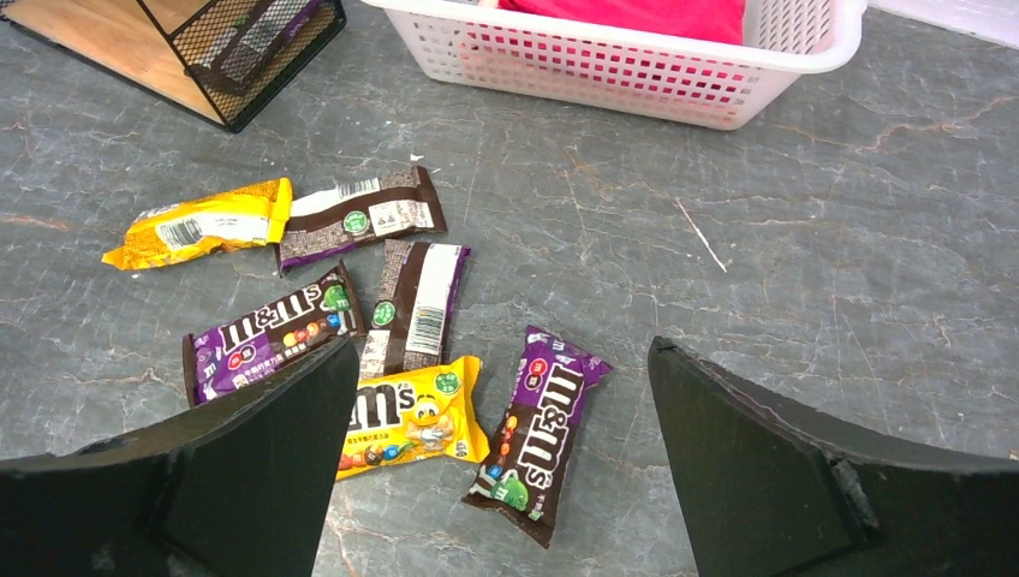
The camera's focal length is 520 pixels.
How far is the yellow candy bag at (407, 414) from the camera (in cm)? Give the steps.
True size: about 5.2 cm
Endpoints: (402, 372), (414, 459)
Size in pixels = sqrt((414 - 402)^2 + (459 - 372)^2) = 88 px
Distance = focal length * true size / size in pixels = 520 * 5.2 / 88 = 30.7 cm
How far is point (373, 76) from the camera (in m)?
0.462
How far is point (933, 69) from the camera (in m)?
0.449
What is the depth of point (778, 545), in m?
0.079
